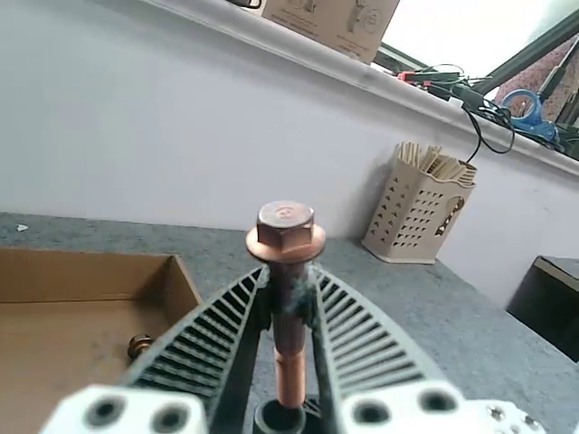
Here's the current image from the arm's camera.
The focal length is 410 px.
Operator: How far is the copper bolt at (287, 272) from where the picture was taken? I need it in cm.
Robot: 11.3
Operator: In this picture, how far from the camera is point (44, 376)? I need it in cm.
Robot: 26.4
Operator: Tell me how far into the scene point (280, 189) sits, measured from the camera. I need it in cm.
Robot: 58.5
